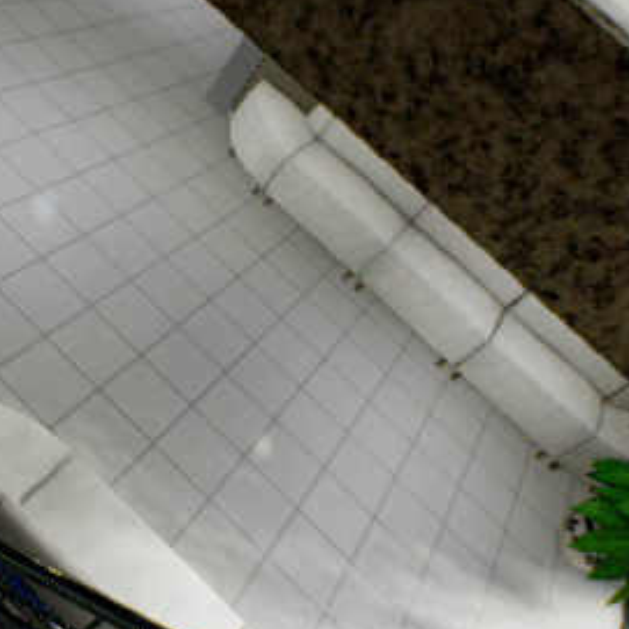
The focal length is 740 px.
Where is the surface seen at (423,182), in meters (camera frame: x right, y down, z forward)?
(0.15, -0.19, 1.16)

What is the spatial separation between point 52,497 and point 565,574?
15.5 feet

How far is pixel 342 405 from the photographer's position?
6113 millimetres

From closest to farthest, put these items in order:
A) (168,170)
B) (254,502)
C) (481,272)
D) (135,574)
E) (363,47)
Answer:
1. (363,47)
2. (135,574)
3. (254,502)
4. (168,170)
5. (481,272)

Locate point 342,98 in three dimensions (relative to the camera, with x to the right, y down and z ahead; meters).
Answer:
(0.03, -0.32, 1.15)

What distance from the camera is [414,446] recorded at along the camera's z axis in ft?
20.8

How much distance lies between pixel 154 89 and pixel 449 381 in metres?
4.09

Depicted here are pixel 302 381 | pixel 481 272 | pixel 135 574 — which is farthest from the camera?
pixel 481 272

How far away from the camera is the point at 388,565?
5.31 metres

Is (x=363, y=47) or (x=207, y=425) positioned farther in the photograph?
(x=207, y=425)

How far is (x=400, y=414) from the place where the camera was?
21.4 feet

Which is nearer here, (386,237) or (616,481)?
(616,481)

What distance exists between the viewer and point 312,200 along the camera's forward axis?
7051mm

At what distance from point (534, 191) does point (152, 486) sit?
149 inches

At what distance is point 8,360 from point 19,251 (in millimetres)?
975

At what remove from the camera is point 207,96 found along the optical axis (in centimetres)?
793

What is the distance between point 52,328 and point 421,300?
3.56m

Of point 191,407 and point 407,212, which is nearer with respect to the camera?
point 191,407

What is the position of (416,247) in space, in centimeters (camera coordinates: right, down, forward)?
(87, -61, 721)

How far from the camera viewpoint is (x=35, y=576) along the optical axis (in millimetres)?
1935

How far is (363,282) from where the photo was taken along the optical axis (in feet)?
23.7

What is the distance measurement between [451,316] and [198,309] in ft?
8.04

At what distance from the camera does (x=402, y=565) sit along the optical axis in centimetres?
539
